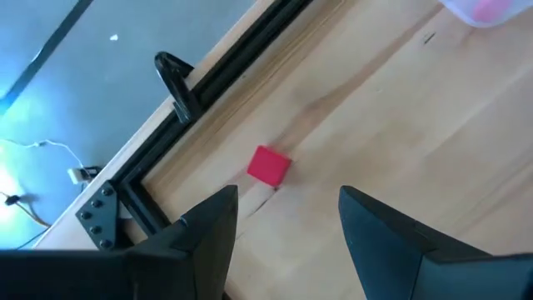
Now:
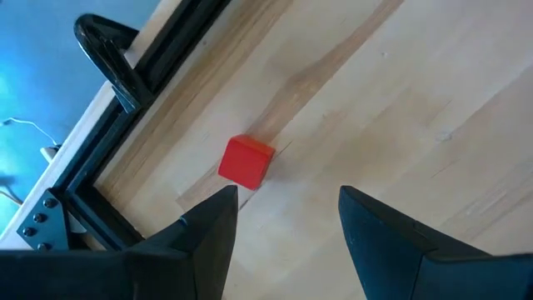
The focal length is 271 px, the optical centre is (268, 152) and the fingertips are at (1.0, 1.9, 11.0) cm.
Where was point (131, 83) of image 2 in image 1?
[188, 101]
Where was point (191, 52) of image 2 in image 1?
[234, 82]
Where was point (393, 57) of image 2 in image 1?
[386, 94]
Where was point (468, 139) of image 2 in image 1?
[442, 160]
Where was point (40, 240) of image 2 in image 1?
[93, 223]
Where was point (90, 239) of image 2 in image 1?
[133, 224]
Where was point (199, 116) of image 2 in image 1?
[234, 130]
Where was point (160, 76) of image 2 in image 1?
[209, 98]
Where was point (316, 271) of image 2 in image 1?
[319, 267]
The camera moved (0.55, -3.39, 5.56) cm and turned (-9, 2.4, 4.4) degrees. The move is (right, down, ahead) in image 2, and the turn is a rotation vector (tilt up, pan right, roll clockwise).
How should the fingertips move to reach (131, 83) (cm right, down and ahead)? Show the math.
Same point in image 1: (188, 101)
Lens distortion: small
Without the rotation = (188, 101) rotated by (9, -2.4, -4.4) degrees = (166, 61)
Parallax in x = 166 - 131 = 35 px
Pixels from centre = 166 - 268 = -102 px
Depth = (focal length × move right - pixels from centre × move ahead) / parallax = (271 × 0.55 - (-102) × 5.56) / 35 = (149.05 - (-567.12)) / 35 = 716.17 / 35 = 20.5 cm
Right of the camera = (x - centre x) × depth / focal length = (131 - 268) × 20.5 / 271 = -10.4 cm
Down from the camera = (y - centre y) × depth / focal length = (83 - 152) × 20.5 / 271 = -5.2 cm
From the fingertips = (right, down, depth) - fingertips = (-10.4, -5.2, 20.5) - (1.0, 1.9, 11.0) = (-11.4, -7.1, 9.5) cm
Would closing now pinch that exact spot? no
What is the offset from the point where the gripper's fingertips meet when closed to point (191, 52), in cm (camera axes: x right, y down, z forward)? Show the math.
Same point in image 1: (234, 82)
Lens distortion: small
Without the rotation = (234, 82) rotated by (9, -2.4, -4.4) degrees = (213, 37)
Parallax in x = 213 - 191 = 22 px
Pixels from centre = 213 - 268 = -55 px
Depth = (focal length × move right - pixels from centre × move ahead) / parallax = (271 × 0.55 - (-55) × 5.56) / 22 = (149.05 - (-305.8)) / 22 = 454.85 / 22 = 20.7 cm
Right of the camera = (x - centre x) × depth / focal length = (191 - 268) × 20.7 / 271 = -5.9 cm
Down from the camera = (y - centre y) × depth / focal length = (52 - 152) × 20.7 / 271 = -7.6 cm
From the fingertips = (right, down, depth) - fingertips = (-5.9, -7.6, 20.7) - (1.0, 1.9, 11.0) = (-6.9, -9.5, 9.7) cm
Would closing now pinch that exact spot? no
